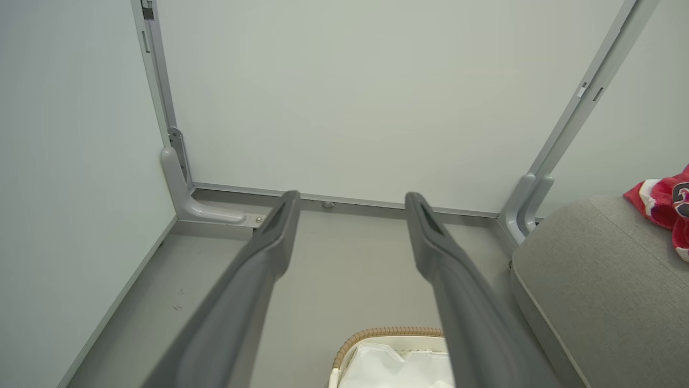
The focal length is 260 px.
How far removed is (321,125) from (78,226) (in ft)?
1.674

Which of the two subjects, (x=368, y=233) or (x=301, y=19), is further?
(x=368, y=233)

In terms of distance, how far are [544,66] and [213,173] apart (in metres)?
0.901

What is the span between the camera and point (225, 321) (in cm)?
6.4

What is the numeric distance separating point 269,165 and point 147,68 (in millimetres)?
341

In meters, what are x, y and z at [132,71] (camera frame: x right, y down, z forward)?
(-0.369, -0.229, 0.430)

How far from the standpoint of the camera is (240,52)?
0.565 metres

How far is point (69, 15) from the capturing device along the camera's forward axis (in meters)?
0.296

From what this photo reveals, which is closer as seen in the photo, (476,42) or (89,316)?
(89,316)

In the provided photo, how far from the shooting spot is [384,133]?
689 millimetres

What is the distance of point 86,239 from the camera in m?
0.373

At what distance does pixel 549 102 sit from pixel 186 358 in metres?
0.874

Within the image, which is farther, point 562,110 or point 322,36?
point 562,110

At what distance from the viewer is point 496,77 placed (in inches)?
24.19

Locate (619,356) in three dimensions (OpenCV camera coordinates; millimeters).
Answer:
(431, 240, 378)

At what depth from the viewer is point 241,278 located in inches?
2.95

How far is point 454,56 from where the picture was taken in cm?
58.6

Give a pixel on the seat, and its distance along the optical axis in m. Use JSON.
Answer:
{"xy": [597, 281], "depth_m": 0.432}
